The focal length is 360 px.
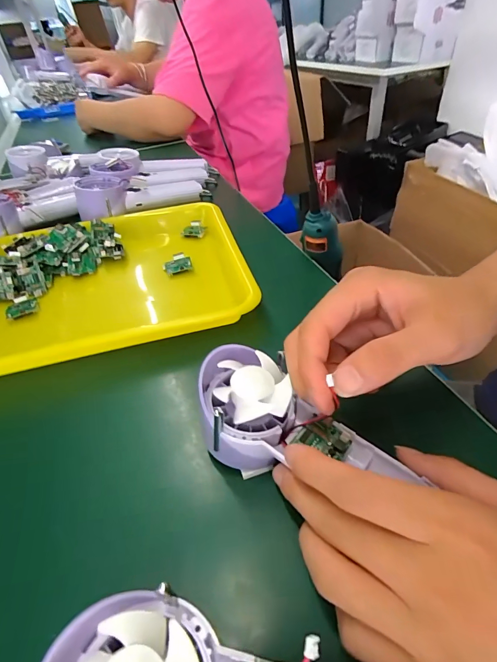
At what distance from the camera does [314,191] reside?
366mm

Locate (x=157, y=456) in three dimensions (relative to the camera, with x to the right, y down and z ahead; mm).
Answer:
(-143, 198, 563)

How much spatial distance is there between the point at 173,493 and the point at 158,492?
2.3cm

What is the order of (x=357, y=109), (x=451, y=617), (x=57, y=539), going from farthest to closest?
(x=357, y=109), (x=57, y=539), (x=451, y=617)

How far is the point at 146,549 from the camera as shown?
19.65 inches

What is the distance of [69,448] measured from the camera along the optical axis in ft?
1.769

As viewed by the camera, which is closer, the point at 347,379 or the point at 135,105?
the point at 347,379

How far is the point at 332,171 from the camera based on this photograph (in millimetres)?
1627

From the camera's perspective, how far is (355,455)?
0.210 m

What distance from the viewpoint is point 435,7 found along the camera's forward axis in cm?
112.3

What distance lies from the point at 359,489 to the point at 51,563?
49.4cm

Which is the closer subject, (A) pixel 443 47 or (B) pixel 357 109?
(A) pixel 443 47

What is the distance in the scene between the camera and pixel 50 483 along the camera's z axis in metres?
0.515

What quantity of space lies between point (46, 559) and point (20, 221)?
0.447 meters

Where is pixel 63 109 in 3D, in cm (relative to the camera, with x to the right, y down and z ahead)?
(-57.7, -69.3, 111.1)

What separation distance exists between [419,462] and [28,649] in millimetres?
486

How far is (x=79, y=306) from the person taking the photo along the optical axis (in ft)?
1.287

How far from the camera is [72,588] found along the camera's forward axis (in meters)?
0.454

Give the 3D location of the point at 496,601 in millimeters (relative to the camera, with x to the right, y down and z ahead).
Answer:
(88, 96, 127)

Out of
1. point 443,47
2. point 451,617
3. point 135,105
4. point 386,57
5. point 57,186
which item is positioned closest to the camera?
point 451,617

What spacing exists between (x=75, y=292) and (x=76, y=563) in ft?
1.182

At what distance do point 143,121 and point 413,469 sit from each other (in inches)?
33.55
